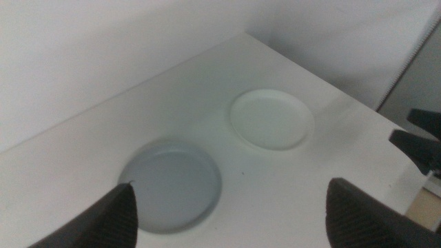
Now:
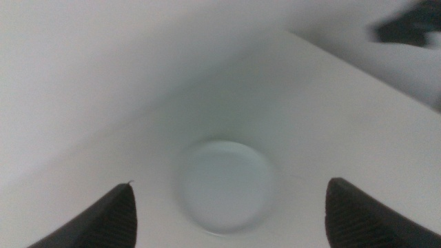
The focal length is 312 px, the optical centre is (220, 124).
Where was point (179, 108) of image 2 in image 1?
[127, 104]
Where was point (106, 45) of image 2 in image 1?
[43, 36]
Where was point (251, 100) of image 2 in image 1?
[202, 97]
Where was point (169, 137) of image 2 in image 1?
[116, 135]
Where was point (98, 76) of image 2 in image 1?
[35, 69]
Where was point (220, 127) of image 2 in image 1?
[170, 124]
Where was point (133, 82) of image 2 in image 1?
[75, 76]
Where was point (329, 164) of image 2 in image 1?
[275, 161]
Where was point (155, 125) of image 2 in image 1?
[100, 122]
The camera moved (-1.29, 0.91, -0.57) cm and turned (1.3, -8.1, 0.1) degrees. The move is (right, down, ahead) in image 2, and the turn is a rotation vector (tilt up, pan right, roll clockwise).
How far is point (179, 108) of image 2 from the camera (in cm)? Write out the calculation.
Match in image 1: (127, 104)
Lens distortion: small
With the camera's turn undone = (127, 104) rotated by (-1.3, 8.1, -0.1) degrees = (173, 112)
Shift in x = 173 - 179 = -6 px, too small to triangulate
Depth by eye ≈ 75.9 cm
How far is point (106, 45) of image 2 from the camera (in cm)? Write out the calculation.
Match in image 1: (43, 36)
Lens distortion: small
With the camera's turn undone = (43, 36) rotated by (-1.3, 8.1, -0.1) degrees = (98, 49)
Shift in x = 98 - 106 = -8 px, too small to triangulate
Depth by eye ≈ 58.3 cm
